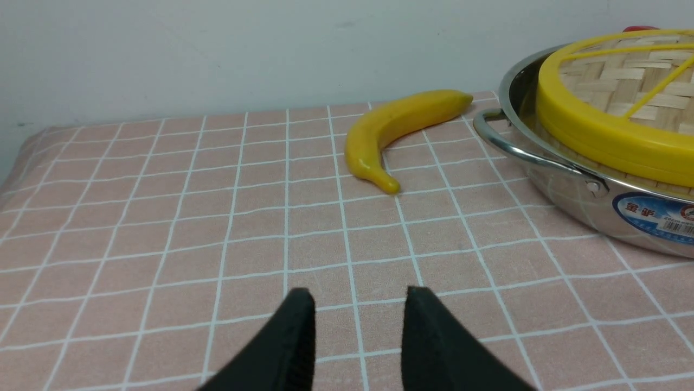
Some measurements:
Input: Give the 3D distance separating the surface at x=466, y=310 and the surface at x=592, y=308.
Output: 3.1 in.
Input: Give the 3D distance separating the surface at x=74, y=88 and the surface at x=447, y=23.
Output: 15.9 in.
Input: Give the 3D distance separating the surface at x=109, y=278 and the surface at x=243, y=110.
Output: 10.5 in.
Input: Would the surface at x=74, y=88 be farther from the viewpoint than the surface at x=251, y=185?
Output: Yep.
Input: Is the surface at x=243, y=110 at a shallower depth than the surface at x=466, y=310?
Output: Nope.
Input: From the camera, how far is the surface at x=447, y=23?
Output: 20.3 in.
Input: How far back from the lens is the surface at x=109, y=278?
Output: 13.8 in.
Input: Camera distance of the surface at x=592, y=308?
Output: 12.1 in.
